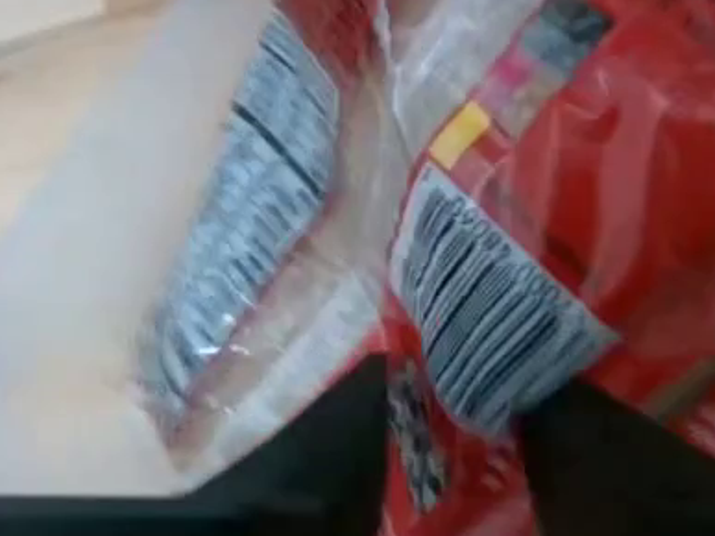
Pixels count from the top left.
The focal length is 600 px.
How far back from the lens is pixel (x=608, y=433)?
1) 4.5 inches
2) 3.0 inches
2
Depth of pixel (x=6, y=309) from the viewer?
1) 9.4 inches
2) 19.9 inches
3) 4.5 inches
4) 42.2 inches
1
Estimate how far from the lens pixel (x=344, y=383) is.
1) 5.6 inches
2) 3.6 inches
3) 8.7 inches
2
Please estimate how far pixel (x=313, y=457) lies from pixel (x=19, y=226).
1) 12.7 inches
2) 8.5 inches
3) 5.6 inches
2
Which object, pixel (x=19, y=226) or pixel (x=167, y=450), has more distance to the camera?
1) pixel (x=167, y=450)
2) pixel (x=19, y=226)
2
